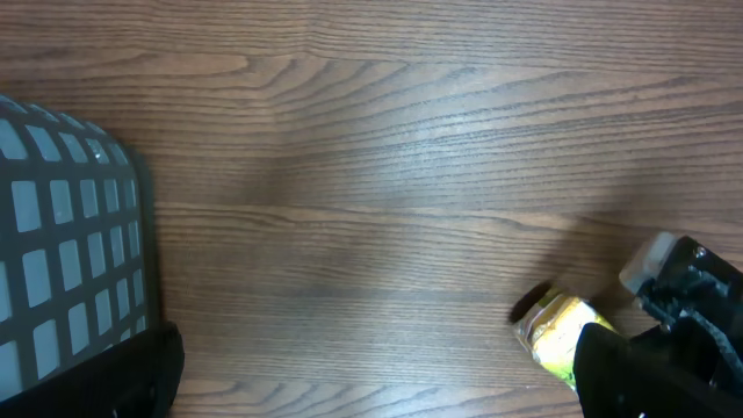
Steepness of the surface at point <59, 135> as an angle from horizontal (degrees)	81
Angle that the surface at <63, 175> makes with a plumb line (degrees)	5
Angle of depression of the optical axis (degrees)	83
